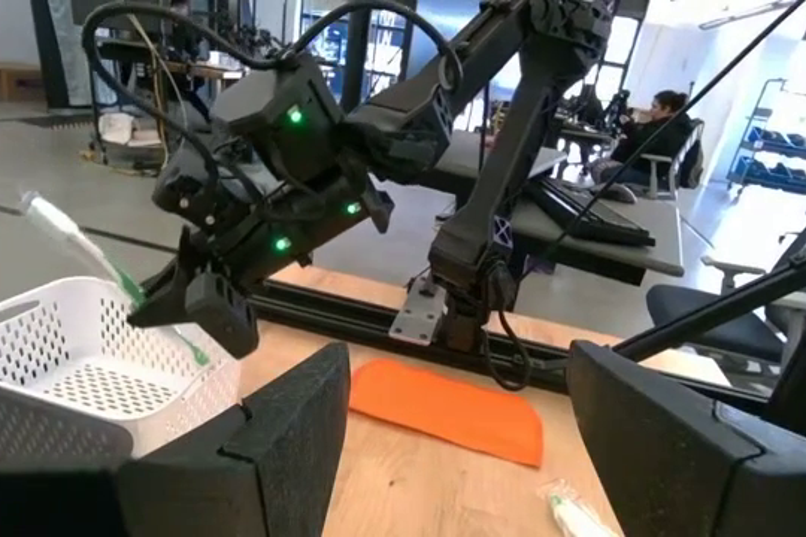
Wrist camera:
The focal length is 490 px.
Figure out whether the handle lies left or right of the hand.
left

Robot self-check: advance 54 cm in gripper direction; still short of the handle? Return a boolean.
false

